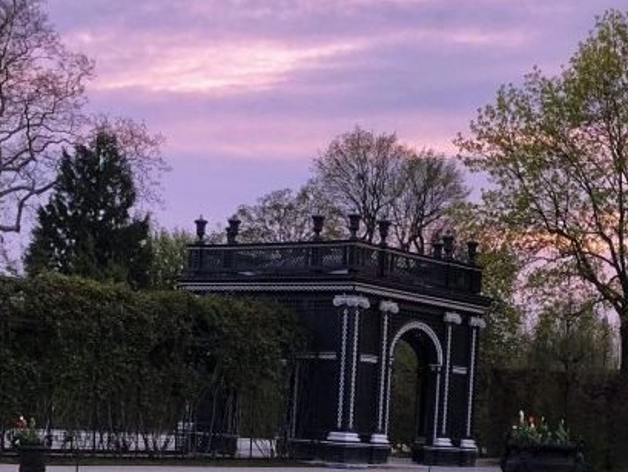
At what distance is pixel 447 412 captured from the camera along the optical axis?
38.1 meters

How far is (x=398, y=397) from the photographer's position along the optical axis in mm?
45733

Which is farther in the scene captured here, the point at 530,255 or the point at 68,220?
the point at 68,220

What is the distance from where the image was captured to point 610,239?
41.2 meters

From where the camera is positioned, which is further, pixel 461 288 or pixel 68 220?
pixel 68 220

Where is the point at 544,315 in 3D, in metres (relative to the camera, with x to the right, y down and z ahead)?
(7.54, 2.62, 42.70)

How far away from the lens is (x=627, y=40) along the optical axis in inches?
1615

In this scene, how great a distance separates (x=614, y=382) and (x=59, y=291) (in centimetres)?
1823

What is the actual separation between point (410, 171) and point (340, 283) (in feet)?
83.6

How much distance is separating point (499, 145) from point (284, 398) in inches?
468

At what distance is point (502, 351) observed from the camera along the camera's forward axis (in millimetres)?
53925

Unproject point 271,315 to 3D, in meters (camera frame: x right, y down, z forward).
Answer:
(-1.14, 2.13, 35.32)

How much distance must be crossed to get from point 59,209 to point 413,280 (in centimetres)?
2746

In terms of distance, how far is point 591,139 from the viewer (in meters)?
41.2

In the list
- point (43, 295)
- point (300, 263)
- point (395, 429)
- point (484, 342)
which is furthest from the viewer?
point (484, 342)

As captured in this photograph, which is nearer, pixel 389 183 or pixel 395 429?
pixel 395 429

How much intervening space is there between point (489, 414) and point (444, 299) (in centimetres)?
560

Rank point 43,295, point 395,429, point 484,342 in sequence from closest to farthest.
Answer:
point 43,295 < point 395,429 < point 484,342

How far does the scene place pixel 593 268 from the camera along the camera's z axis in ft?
137

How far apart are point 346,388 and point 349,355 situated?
860 mm

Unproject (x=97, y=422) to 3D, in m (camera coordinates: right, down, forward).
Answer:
(-5.10, 4.39, 31.51)

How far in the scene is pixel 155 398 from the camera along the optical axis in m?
33.0

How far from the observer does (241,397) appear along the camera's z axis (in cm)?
3527
